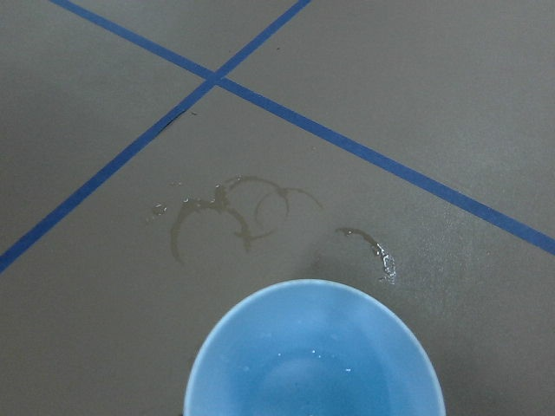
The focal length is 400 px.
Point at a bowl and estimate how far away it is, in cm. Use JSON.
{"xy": [307, 347], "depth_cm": 18.7}
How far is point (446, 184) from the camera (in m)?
0.257
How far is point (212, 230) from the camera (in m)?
0.246
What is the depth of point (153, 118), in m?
0.297
